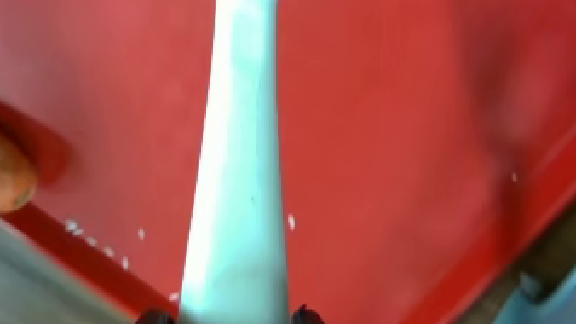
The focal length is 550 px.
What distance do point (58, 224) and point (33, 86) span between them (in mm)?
83

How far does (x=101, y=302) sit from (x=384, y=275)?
0.170 m

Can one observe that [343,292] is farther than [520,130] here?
Yes

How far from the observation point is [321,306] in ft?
1.011

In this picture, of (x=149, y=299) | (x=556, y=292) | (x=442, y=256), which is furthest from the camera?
(x=149, y=299)

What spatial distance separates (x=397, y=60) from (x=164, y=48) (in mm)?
115

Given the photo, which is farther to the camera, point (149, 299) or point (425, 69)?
point (149, 299)

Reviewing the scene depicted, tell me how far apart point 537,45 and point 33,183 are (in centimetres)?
26.1

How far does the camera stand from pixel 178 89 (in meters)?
0.281

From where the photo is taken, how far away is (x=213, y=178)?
0.325 ft

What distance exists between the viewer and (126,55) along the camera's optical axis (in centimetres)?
27.9

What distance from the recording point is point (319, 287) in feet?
0.999

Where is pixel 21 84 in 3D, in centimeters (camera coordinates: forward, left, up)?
(29.4, 14.9, 4.3)

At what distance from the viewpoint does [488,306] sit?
0.971 ft

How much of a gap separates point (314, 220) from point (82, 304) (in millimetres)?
159

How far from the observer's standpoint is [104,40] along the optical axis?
0.278 metres

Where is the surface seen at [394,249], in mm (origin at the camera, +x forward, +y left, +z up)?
(291, -53, -44)

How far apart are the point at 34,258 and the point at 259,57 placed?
11.17 inches

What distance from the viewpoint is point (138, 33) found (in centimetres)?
27.4

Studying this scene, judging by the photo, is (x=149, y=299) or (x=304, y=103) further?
(x=149, y=299)

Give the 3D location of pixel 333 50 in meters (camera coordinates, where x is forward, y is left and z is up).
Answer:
(0.263, -0.021, 0.053)

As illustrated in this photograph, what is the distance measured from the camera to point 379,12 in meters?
0.255

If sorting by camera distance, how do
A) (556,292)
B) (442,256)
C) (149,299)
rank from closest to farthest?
(556,292)
(442,256)
(149,299)
